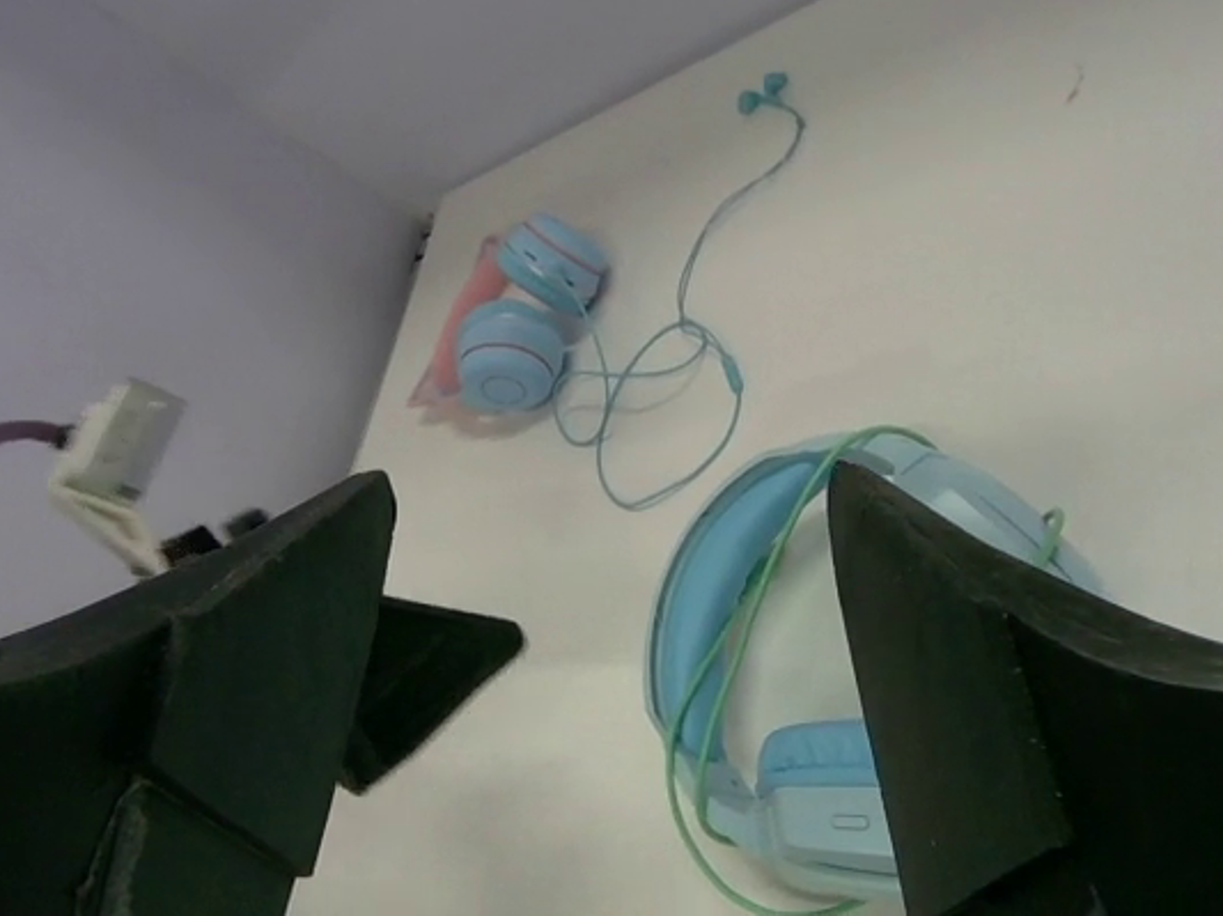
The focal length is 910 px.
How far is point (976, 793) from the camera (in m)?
0.084
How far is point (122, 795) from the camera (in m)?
0.072
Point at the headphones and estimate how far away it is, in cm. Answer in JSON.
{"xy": [515, 340], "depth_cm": 63.4}
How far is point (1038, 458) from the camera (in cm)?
40.8
